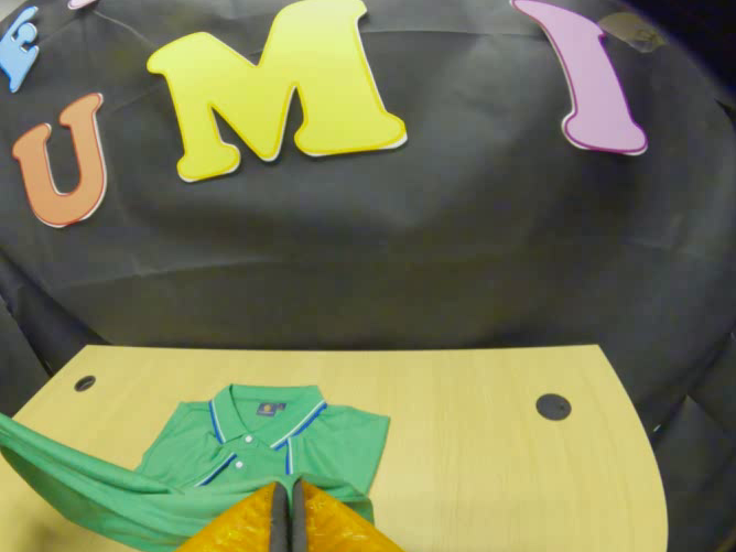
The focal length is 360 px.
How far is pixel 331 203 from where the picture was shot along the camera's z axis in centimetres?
47.2

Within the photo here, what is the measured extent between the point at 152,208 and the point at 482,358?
602mm

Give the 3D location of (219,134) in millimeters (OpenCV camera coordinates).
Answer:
(-198, -245, 450)

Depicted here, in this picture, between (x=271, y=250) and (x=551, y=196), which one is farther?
(x=271, y=250)

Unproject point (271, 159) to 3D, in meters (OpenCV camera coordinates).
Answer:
(-0.123, -0.189, 0.458)

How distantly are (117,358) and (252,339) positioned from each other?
0.316 m

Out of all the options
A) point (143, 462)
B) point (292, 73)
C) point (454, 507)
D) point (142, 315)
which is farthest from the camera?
point (142, 315)

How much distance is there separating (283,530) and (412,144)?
452 mm

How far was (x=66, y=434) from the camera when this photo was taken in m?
0.359

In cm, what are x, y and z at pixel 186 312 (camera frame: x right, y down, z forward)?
(-33.0, 6.9, 58.4)

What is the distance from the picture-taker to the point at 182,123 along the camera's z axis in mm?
442

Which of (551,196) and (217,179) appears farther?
(217,179)

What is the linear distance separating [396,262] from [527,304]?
0.213m

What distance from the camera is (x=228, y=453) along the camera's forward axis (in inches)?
14.10

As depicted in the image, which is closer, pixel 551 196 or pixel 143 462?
pixel 143 462

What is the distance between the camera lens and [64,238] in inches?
20.76

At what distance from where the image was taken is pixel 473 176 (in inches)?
16.83

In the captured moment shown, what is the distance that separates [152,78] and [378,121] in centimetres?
37.1

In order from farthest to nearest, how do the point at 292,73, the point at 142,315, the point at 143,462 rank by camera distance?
the point at 142,315 > the point at 292,73 > the point at 143,462

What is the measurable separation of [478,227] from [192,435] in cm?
49.8

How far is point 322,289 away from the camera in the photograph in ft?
1.747

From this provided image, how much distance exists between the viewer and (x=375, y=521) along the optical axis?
10.83 inches

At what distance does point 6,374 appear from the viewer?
50.1 cm
